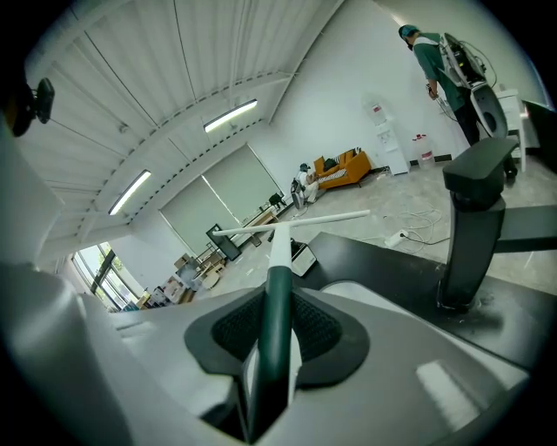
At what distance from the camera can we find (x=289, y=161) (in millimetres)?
4326

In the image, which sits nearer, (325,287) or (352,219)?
(325,287)

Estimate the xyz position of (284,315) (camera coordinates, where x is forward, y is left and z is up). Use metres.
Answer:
(0.074, -0.005, -0.059)

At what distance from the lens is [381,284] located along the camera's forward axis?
7.68 inches

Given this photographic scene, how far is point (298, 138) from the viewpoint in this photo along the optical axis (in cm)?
353.3

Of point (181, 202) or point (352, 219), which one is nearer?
point (352, 219)

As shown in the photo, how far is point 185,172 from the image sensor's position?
11.339 ft

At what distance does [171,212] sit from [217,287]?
9.260ft

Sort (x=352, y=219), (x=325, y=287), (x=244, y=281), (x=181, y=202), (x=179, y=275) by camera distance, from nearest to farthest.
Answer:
(x=325, y=287) → (x=352, y=219) → (x=244, y=281) → (x=179, y=275) → (x=181, y=202)

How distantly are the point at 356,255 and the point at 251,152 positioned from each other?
4707 millimetres

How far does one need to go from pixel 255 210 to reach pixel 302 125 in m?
2.96

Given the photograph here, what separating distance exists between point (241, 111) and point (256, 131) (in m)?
1.96

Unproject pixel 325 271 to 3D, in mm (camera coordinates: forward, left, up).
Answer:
(317, -127, -123)

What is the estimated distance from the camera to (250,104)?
2.07m

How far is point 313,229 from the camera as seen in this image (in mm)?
2198

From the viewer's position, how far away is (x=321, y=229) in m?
2.04

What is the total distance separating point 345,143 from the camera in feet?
8.23

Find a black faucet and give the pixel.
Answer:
(470, 218)
